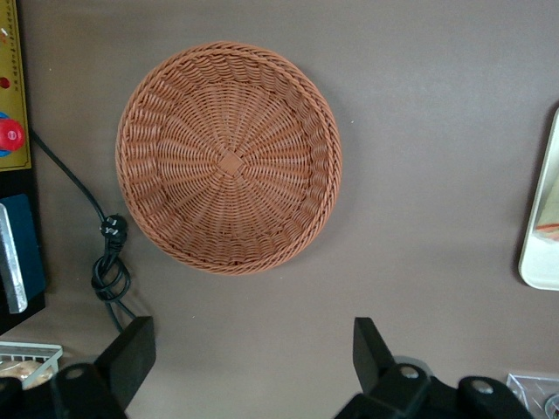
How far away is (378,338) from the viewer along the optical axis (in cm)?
12.7

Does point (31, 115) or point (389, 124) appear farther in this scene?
point (31, 115)

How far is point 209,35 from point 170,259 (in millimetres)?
327

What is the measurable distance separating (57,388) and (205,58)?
15.46 inches

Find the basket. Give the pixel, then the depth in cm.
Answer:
[228,156], 46.3 cm

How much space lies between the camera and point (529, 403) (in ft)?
1.720

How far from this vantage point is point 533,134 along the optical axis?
0.439 m

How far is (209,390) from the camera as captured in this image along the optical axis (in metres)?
0.571

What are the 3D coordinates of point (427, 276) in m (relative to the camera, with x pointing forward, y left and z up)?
(0.493, -0.213, -0.091)

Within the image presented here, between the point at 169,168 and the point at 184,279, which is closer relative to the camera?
the point at 169,168

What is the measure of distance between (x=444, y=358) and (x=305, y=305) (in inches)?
9.04

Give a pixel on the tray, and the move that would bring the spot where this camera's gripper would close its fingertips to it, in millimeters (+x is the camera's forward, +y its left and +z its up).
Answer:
(540, 267), offset (307, -374, -23)

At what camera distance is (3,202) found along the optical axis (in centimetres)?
44.3

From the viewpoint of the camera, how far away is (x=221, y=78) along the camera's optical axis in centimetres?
43.9

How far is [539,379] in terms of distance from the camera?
1.685 ft

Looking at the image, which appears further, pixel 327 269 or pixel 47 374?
pixel 47 374

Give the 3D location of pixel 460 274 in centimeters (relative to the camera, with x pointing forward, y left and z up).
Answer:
(48.9, -25.9, -8.8)

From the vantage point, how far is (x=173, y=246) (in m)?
0.467

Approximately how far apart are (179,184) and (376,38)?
0.328m
